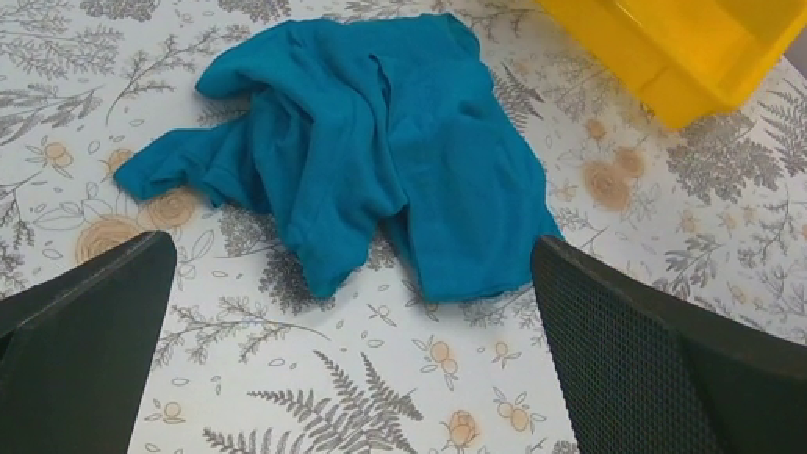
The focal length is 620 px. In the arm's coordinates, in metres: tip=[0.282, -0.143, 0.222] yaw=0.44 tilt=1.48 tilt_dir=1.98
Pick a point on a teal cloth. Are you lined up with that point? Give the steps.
Teal cloth: pixel (374, 126)
Where the gripper would land if lowered vertically: (222, 421)
Gap right in the image ~ 0.059 m
Gap up in the image ~ 0.154 m
Image right, in the arm's axes = (cos(yaw), sin(yaw)) = (cos(0.44), sin(0.44)) = (0.905, 0.426)
Image up, in the arm's axes = (-sin(yaw), cos(yaw)) = (-0.426, 0.905)
Move = gap right * image right + gap up * image up = 0.059 * (0.905, 0.426) + 0.154 * (-0.426, 0.905) = (-0.012, 0.165) m
New position = tip + move = (0.282, -0.143) + (-0.012, 0.165) = (0.270, 0.022) m
Length of the move = sqrt((-0.012)**2 + 0.165**2) = 0.165 m
Lined up (within 0.02 m)? 0.165 >= 0.02, so no
